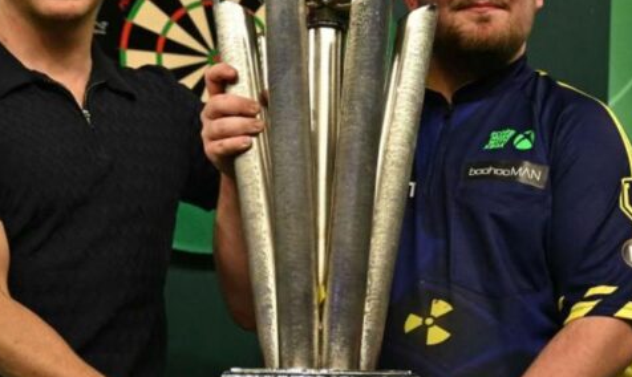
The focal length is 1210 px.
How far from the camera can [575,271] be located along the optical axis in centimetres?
160

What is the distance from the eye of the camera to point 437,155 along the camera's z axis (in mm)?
1740

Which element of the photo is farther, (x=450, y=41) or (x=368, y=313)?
(x=450, y=41)

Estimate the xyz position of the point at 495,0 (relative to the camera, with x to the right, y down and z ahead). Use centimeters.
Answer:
(26, -27, 174)

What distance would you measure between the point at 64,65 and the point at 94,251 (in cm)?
30

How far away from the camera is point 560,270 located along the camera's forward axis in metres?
1.63

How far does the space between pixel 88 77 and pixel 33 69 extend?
9cm

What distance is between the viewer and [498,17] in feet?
5.70

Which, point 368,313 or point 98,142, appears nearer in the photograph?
point 368,313

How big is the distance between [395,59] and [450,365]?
0.42 m

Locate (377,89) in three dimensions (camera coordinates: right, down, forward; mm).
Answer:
(77, -123, 1502)

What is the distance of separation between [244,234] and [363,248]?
162mm

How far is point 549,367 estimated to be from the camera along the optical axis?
1530 mm

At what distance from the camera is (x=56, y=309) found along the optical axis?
1.70m

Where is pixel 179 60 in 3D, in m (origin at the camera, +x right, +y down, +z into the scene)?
(-0.28, -0.26, 2.47)

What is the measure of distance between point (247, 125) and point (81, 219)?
36 centimetres

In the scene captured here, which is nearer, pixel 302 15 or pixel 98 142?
pixel 302 15

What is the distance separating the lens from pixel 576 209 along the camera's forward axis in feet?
5.34

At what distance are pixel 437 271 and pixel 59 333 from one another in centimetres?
54

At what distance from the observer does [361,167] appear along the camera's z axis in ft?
4.85

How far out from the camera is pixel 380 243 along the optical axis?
1.49 meters
